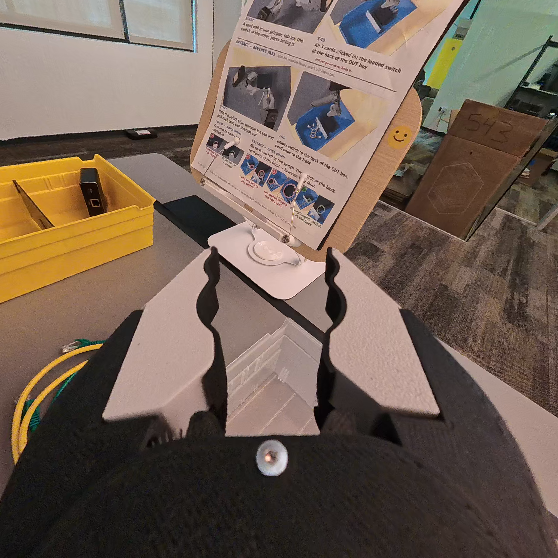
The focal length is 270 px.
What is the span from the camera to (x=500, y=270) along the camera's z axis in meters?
2.136

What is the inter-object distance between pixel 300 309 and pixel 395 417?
0.417 metres

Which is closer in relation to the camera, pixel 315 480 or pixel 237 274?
pixel 315 480

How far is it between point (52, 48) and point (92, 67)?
275 mm

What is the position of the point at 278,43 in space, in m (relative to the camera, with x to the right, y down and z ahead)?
(-0.001, -0.321, 0.356)

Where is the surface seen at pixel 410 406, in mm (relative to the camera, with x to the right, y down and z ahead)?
(31, 30, 64)

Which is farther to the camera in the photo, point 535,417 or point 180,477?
point 535,417

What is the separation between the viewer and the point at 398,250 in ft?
6.801

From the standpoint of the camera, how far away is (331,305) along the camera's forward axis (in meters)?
0.109

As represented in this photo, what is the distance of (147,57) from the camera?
2.497 metres

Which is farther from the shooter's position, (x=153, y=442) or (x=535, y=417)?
(x=535, y=417)

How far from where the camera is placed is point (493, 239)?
2543 mm

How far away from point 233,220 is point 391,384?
61.0 cm

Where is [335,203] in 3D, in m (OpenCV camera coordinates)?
(0.075, -0.099, 0.352)

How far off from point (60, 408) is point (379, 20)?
0.432 meters

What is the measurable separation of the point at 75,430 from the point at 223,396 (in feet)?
0.119

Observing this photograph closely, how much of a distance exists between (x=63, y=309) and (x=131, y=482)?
44.9cm

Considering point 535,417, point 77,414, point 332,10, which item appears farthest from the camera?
point 535,417

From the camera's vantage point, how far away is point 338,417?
0.062 metres

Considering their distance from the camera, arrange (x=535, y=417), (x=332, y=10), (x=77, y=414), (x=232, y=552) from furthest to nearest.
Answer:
(x=535, y=417)
(x=332, y=10)
(x=77, y=414)
(x=232, y=552)

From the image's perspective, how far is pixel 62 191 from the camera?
514mm

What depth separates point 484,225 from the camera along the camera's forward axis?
8.997 feet

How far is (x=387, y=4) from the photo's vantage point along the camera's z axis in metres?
0.294
